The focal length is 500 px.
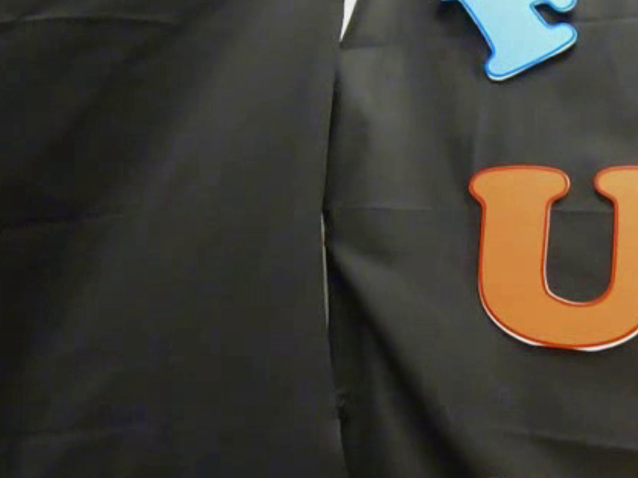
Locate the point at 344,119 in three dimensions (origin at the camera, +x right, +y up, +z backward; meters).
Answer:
(0.029, 0.232, -0.829)

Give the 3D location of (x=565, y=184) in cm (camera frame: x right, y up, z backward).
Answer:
(31.1, 9.1, -57.7)

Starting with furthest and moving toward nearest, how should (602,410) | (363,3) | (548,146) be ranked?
(363,3) > (548,146) > (602,410)

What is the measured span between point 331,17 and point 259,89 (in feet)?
0.714

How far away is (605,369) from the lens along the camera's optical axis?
50.3cm

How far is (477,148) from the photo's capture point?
684 mm

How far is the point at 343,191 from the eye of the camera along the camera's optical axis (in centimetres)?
80.9

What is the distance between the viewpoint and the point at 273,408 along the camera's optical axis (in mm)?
749

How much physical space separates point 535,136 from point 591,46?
0.183 meters

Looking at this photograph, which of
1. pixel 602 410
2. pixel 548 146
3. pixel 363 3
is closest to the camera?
pixel 602 410

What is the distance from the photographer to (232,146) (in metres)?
0.759

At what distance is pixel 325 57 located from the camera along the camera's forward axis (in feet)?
2.732

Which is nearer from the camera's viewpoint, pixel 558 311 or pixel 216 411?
pixel 558 311

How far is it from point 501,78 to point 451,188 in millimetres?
209

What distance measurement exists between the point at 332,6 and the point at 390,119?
0.311 m

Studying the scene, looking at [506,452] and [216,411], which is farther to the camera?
[216,411]

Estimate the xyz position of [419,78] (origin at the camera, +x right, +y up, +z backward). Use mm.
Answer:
(138, 306, -771)

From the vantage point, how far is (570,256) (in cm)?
56.1

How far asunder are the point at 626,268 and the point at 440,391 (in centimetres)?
33.2

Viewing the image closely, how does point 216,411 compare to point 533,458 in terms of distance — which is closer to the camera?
point 533,458

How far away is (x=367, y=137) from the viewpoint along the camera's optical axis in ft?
2.615

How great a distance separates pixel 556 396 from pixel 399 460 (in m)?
0.328

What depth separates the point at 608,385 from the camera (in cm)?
49.5
